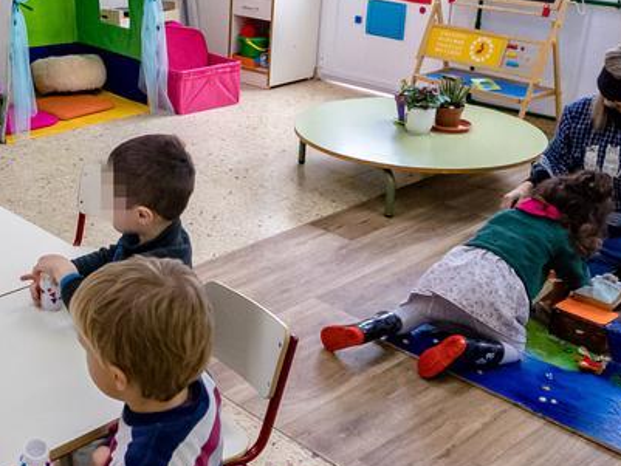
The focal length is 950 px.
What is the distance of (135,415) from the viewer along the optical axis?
1.60 metres

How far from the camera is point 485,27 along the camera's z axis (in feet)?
20.6

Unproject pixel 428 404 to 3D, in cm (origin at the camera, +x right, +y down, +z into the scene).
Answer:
(35, 55, 329)

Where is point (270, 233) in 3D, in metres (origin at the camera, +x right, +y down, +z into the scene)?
(-0.20, 0.00, 4.48)

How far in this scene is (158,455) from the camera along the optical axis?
1553 millimetres

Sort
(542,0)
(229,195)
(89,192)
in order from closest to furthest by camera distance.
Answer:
(89,192), (229,195), (542,0)

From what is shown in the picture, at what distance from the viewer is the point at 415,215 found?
4.85m

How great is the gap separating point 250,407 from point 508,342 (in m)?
0.94

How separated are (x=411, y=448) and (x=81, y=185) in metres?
1.28

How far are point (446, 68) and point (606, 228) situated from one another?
9.12 ft

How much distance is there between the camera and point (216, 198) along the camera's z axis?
4780 mm

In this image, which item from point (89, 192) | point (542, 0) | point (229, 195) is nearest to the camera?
point (89, 192)

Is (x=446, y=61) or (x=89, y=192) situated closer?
(x=89, y=192)

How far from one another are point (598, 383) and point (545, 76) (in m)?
3.06

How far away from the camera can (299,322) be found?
371 centimetres

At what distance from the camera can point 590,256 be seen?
381cm

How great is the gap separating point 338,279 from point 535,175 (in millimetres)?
899

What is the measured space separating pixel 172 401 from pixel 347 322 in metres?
2.18

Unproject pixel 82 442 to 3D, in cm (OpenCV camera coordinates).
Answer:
(-43, 40, 180)

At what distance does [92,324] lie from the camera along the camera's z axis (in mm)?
1538

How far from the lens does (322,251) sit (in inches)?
171

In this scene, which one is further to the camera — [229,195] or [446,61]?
[446,61]
